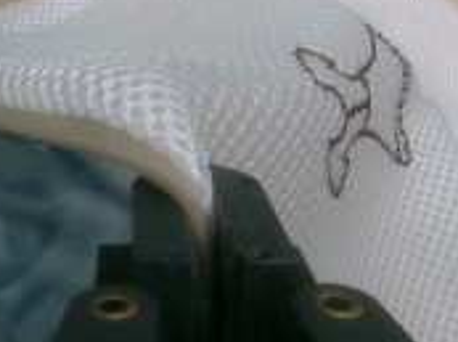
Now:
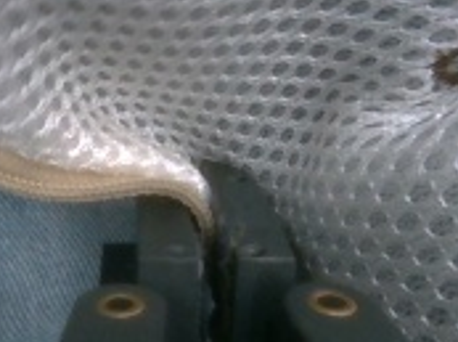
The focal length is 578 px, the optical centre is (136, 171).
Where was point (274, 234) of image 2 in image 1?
on the gripper
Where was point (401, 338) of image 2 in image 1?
on the gripper
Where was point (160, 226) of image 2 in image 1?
on the gripper
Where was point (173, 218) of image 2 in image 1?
on the gripper
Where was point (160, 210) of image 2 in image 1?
on the gripper
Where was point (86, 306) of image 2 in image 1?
on the gripper
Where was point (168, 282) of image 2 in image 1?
on the gripper
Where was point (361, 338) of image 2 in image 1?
on the gripper
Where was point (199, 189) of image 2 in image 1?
moved
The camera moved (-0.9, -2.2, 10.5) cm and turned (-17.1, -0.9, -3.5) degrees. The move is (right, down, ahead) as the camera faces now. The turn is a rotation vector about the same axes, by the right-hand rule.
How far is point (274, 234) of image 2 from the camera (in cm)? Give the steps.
Match in image 1: it moves with the camera, so can't triangulate
Depth ~ 8.1 cm
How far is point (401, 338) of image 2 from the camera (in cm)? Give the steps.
Match in image 1: it moves with the camera, so can't triangulate
Depth ~ 6.4 cm
